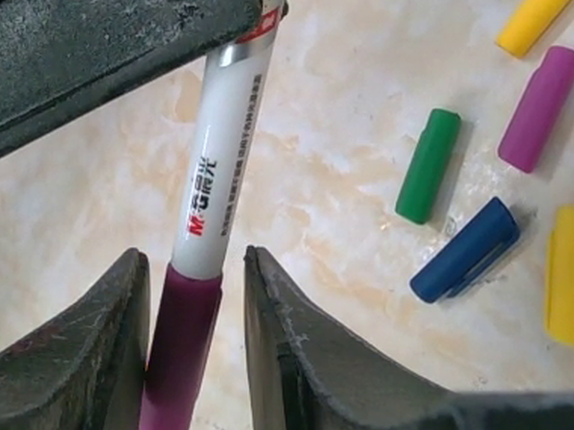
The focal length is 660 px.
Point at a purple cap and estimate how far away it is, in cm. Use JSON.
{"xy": [550, 83], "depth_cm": 20.9}
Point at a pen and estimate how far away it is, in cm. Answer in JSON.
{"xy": [172, 405], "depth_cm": 13.0}
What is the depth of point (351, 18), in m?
0.288
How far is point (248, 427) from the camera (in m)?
0.271
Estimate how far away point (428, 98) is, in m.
0.249
